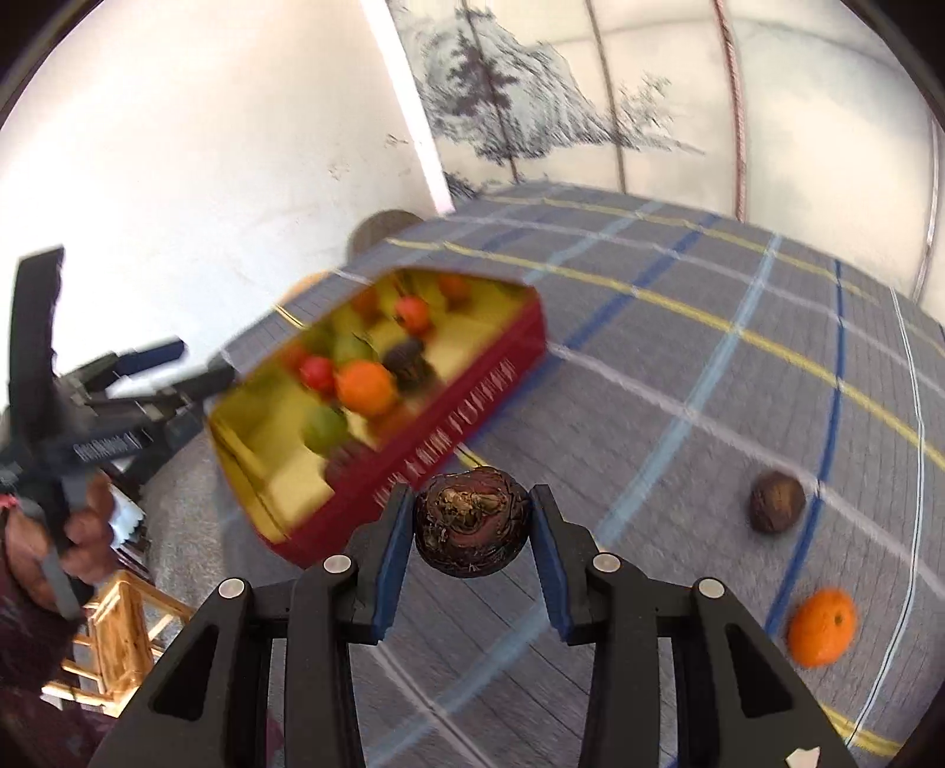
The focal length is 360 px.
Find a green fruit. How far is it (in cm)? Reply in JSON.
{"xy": [326, 428], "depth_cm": 22.8}
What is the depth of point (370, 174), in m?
1.45
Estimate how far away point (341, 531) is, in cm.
17.0
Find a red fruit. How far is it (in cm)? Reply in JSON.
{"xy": [316, 371], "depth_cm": 28.6}
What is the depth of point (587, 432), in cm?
20.9
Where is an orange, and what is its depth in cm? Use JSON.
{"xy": [365, 387], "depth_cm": 24.4}
